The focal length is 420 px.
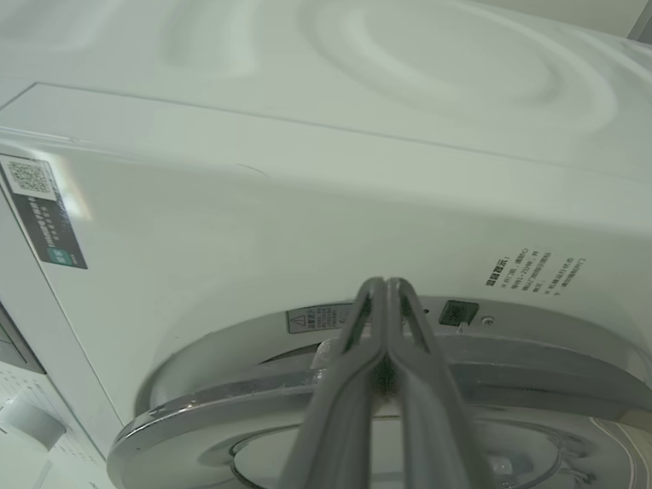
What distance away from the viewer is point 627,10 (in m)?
0.551

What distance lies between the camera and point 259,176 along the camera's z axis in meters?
0.161

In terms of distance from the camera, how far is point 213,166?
0.162 metres

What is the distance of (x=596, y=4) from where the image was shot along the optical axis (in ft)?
1.824

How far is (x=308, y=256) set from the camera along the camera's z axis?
0.587ft
